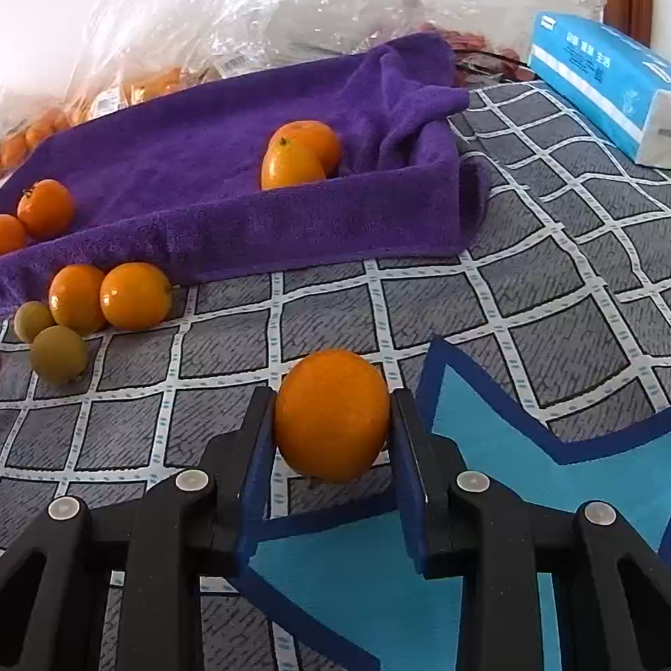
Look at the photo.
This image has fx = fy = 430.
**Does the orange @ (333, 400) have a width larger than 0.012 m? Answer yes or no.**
yes

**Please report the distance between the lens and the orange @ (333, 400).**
Depth: 0.102 m.

